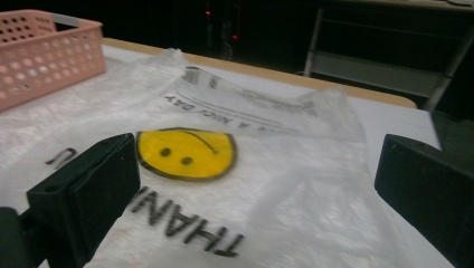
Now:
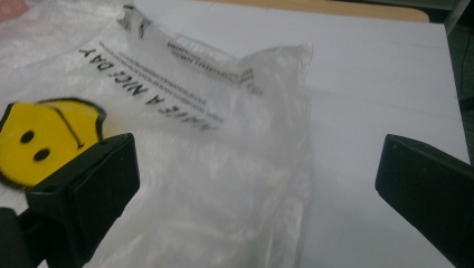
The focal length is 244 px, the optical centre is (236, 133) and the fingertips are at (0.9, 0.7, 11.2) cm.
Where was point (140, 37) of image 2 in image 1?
[212, 87]
